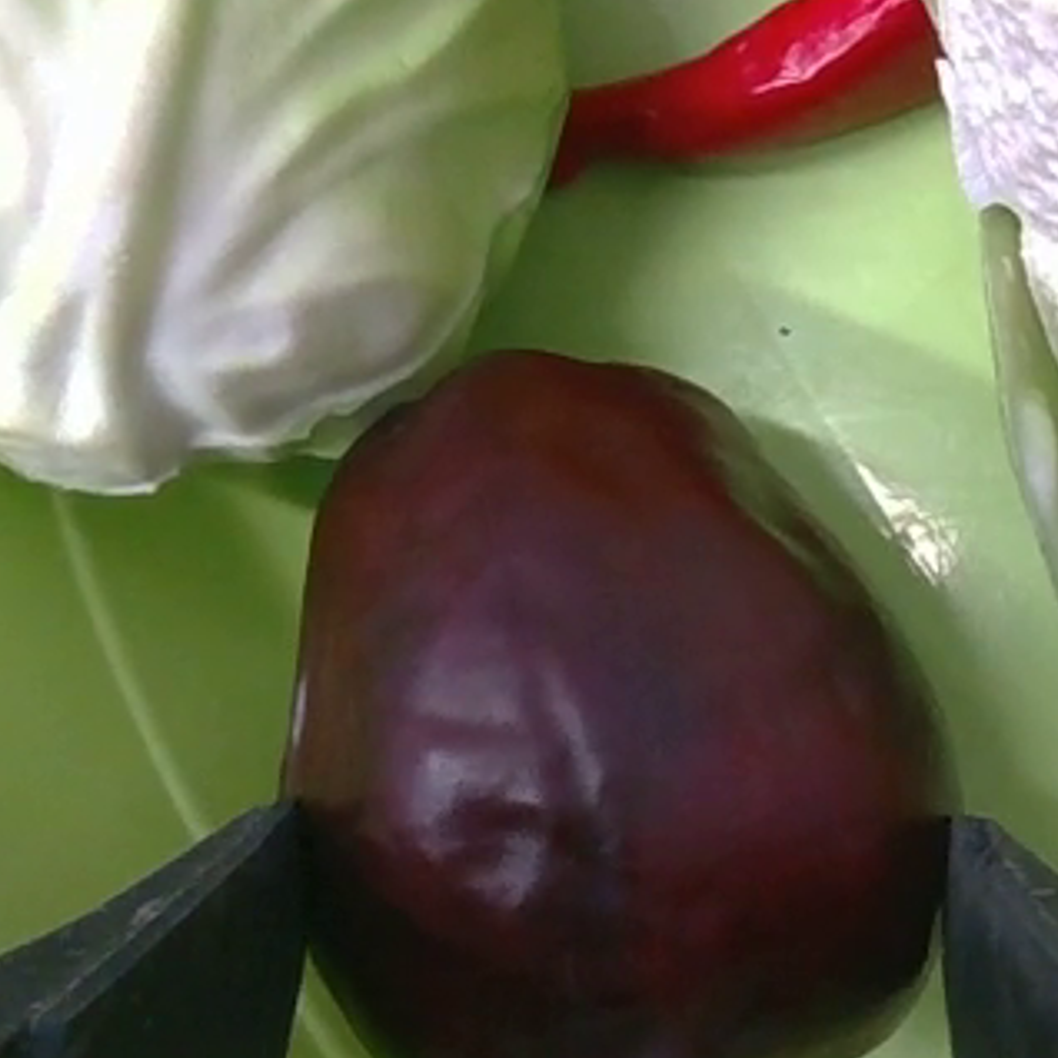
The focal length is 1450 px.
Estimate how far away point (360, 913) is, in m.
0.136
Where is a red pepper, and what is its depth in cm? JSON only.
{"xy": [756, 68], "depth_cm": 17.6}
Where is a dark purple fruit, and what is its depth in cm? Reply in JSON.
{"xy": [603, 703], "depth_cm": 13.0}
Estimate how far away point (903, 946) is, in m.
0.139
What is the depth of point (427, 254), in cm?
14.7
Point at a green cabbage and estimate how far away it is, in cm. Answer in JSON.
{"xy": [104, 101], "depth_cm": 12.2}
